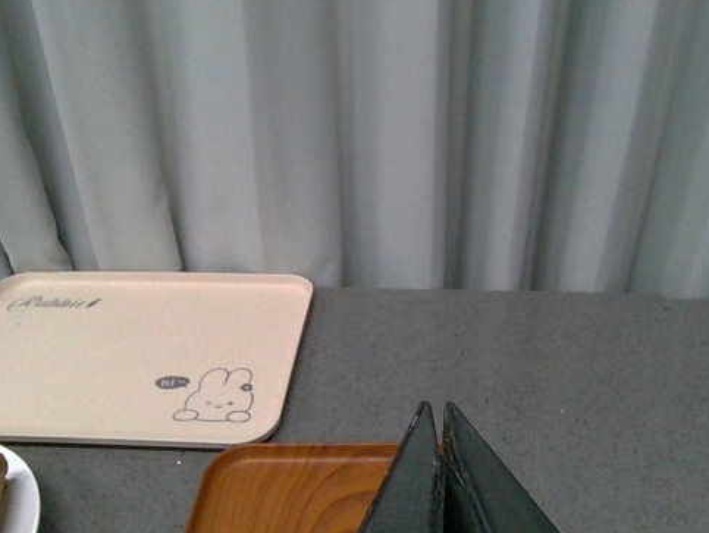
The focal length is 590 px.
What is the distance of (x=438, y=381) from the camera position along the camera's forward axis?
1.762ft

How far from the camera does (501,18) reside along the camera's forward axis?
0.557m

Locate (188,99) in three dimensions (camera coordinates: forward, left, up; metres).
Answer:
(0.586, 0.163, 0.165)

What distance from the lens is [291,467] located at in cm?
44.5

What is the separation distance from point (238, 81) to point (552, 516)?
461 millimetres

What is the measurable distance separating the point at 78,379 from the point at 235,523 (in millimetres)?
235

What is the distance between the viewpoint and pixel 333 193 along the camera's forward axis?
0.636 meters

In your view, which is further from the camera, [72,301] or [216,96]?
[72,301]

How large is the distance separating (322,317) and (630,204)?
35.7cm

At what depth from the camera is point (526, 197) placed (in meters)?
0.625

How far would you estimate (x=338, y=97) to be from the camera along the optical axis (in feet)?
1.953

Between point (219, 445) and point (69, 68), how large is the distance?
37.8 centimetres

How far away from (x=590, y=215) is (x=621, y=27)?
189mm

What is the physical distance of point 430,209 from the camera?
2.071 feet

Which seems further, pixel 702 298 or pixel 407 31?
pixel 702 298

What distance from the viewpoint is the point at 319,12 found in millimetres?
548

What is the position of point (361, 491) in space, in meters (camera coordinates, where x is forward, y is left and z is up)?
(0.423, -0.006, -0.165)

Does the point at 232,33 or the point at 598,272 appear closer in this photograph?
the point at 232,33

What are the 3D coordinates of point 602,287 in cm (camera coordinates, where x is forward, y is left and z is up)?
(66.6, -28.7, -2.4)

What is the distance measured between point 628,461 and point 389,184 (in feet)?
1.153

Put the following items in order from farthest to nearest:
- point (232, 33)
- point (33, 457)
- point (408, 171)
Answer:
point (408, 171) → point (232, 33) → point (33, 457)

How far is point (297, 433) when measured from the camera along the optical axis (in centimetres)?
48.1

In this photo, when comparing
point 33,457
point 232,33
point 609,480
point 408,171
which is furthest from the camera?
point 408,171
